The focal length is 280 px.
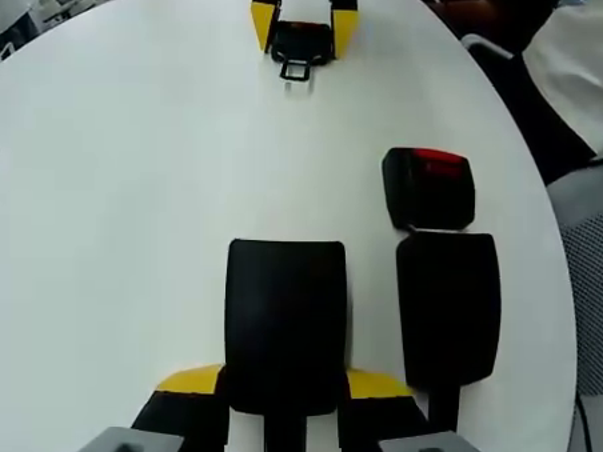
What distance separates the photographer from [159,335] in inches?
4.76

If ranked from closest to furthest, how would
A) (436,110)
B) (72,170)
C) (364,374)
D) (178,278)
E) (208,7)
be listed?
(364,374) → (178,278) → (72,170) → (436,110) → (208,7)

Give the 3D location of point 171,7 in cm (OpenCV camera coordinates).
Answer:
(-17.3, -31.1, 27.6)

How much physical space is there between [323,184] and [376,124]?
68mm

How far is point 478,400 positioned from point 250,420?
127 mm

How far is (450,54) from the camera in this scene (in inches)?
10.00

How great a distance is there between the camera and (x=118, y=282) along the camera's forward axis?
0.424ft

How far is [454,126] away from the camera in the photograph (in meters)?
0.20

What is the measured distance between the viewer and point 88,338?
0.373 ft

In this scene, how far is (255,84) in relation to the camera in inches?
7.77

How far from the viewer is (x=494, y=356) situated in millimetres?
104

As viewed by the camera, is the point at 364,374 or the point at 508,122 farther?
the point at 508,122

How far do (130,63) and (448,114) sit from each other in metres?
0.30

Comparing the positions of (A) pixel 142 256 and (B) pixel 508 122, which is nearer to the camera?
(A) pixel 142 256

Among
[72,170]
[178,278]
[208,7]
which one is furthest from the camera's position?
[208,7]

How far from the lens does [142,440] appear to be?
0.155ft

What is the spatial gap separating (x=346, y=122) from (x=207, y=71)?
0.411 feet

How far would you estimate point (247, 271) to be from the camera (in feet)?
0.34

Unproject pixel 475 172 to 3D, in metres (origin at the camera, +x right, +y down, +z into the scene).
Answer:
(0.130, -0.040, 0.179)

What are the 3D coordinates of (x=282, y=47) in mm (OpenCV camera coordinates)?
(-13, -149, 201)

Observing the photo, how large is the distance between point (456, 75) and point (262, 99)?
0.684 feet

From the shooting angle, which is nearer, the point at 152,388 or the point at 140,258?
the point at 152,388

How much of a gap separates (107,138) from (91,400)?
0.596ft
